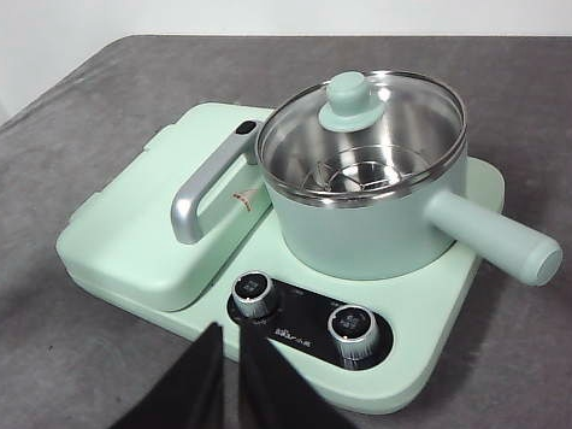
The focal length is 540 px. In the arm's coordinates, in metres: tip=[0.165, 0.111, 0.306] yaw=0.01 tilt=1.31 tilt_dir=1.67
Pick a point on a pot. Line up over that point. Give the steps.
Pot: at (361, 156)
Spot straight below the gripper: below the image
Gap right in the image ≈ 0.061 m
Gap up in the image ≈ 0.297 m
Image right, in the arm's axes = (cos(yaw), sin(yaw)) = (cos(0.01), sin(0.01)) = (1.000, 0.010)
Image up, in the arm's axes = (-sin(yaw), cos(yaw)) = (-0.010, 1.000)
Move = gap right × image right + gap up × image up = 0.061 × (1.000, 0.010) + 0.297 × (-0.010, 1.000) = (0.058, 0.298) m
New position = tip + move = (0.165, 0.111) + (0.058, 0.298) = (0.223, 0.409) m
Length of the move = √(0.058² + 0.298²) = 0.304 m
Lined up before moving (within 0.02 m)? 0.304 ≥ 0.02, so no
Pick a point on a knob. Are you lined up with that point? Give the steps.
Knob: at (255, 298)
Spot straight below the gripper: below the image
Gap right in the image ≈ -0.044 m
Gap up in the image ≈ 0.208 m
Image right, in the arm's axes = (cos(yaw), sin(yaw)) = (cos(0.01), sin(0.01)) = (1.000, 0.010)
Image up, in the arm's axes = (-sin(yaw), cos(yaw)) = (-0.010, 1.000)
Move = gap right × image right + gap up × image up = -0.044 × (1.000, 0.010) + 0.208 × (-0.010, 1.000) = (-0.046, 0.208) m
New position = tip + move = (0.165, 0.111) + (-0.046, 0.208) = (0.119, 0.319) m
Length of the move = √((-0.046)² + 0.208²) = 0.213 m
Lined up (within 0.02 m)? 0.213 ≥ 0.02, so no
